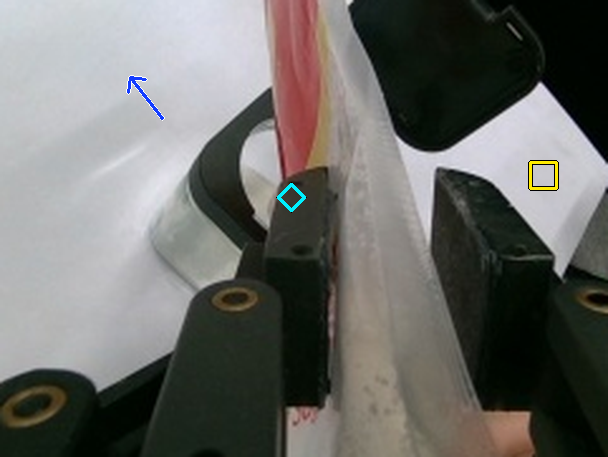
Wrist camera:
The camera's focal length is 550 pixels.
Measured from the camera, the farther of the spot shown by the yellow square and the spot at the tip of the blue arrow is the spot shown by the yellow square.
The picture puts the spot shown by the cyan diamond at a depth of 0.100 m.
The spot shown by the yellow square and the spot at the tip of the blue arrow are 0.312 m apart.
